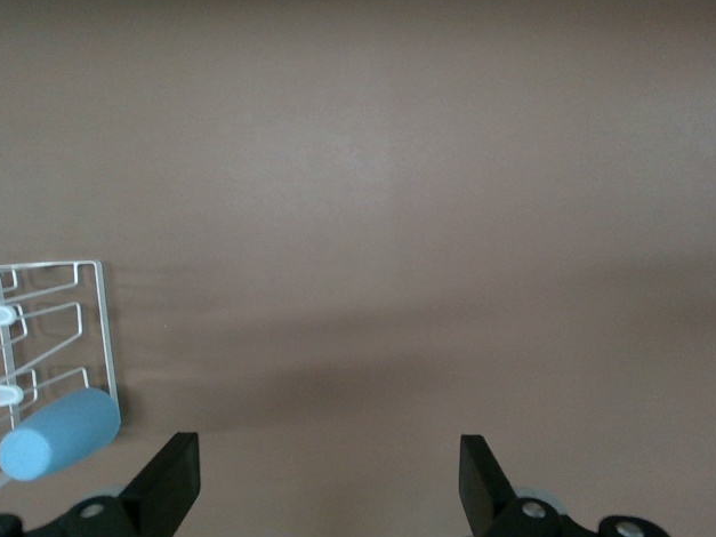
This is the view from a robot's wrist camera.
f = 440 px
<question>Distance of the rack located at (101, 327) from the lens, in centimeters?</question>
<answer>59</answer>
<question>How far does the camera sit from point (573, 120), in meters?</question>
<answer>0.58</answer>
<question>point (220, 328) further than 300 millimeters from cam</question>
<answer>yes</answer>
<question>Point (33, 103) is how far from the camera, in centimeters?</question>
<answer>55</answer>
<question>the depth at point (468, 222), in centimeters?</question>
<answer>59</answer>
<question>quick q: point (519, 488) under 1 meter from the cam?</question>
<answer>yes</answer>
